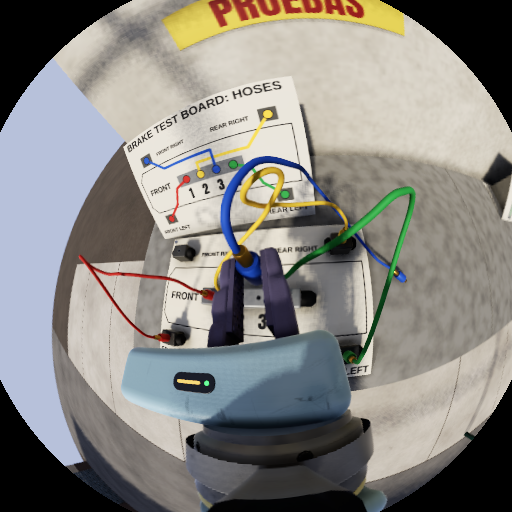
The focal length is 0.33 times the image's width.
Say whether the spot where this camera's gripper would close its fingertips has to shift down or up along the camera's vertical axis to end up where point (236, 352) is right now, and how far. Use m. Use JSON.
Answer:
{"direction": "down", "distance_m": 0.032}

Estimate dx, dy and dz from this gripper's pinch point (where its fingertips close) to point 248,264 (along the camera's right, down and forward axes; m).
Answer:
(-0.008, 0.003, -0.016)

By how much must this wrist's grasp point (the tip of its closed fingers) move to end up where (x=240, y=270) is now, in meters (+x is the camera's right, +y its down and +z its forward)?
(-0.014, 0.007, -0.012)

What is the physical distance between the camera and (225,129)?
10.44 inches

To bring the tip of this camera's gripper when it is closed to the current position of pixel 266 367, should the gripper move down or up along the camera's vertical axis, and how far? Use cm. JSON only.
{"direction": "down", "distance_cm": 3.4}

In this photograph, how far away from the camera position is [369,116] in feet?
0.91

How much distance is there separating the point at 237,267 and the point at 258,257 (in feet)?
0.05

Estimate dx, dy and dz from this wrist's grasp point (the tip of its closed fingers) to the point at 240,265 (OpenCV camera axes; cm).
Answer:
(-1.4, 0.4, -1.1)

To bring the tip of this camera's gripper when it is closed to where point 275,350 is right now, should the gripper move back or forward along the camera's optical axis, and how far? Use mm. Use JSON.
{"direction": "back", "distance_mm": 69}

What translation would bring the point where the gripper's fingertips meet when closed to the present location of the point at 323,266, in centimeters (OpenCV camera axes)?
(12.3, 1.8, 18.6)

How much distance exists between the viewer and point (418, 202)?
29.7 cm

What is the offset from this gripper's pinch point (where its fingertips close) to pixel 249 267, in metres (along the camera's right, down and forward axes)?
(-0.008, 0.005, -0.013)

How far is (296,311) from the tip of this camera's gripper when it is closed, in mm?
208

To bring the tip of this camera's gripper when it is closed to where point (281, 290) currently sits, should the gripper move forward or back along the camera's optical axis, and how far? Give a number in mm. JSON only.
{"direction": "back", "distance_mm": 36}

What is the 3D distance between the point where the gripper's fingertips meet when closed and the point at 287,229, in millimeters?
247

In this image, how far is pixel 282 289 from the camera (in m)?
0.08

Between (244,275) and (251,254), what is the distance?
0.046 feet

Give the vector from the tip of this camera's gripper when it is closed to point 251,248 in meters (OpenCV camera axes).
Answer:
(-0.013, -0.018, 0.239)

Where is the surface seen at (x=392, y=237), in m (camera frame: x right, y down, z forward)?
(0.305, -0.041, 0.296)

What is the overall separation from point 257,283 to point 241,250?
35 millimetres
